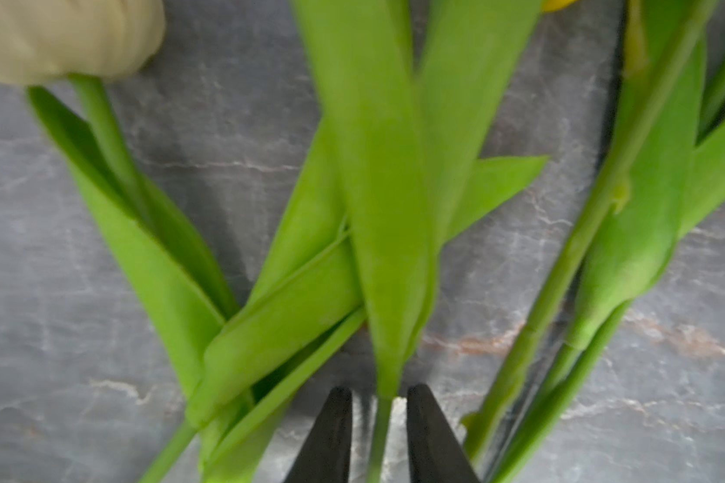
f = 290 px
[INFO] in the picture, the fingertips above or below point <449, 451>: Above
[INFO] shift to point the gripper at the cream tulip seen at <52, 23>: Left: 52mm, then up: 95mm
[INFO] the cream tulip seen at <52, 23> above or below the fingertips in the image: Above
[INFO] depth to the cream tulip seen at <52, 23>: 47mm
